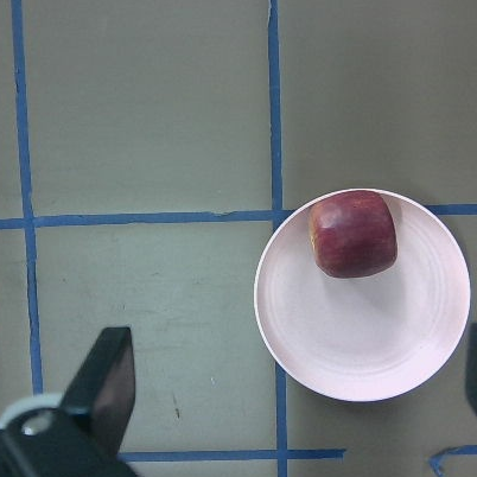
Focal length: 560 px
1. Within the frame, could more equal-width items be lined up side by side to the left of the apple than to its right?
yes
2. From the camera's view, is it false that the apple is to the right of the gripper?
no
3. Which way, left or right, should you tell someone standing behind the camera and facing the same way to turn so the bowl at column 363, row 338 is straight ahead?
right
